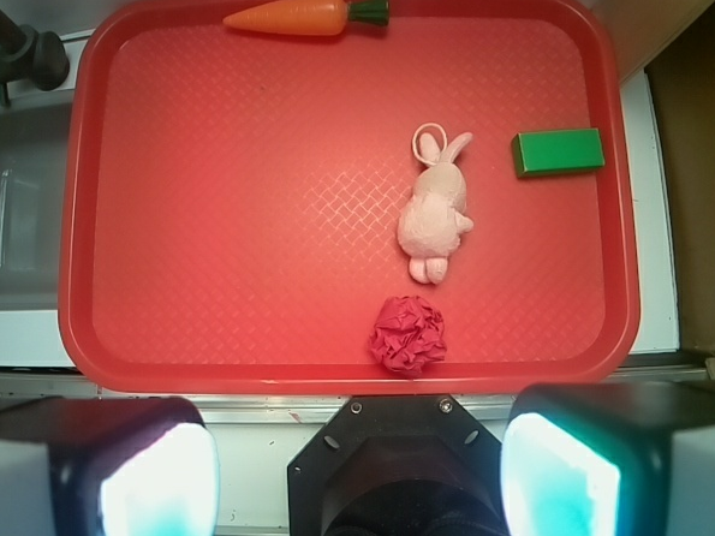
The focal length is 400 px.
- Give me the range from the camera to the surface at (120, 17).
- Approximately 28.5 centimeters.
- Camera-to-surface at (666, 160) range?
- Somewhere near 29.3 centimeters.
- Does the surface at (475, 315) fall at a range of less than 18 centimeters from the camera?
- no
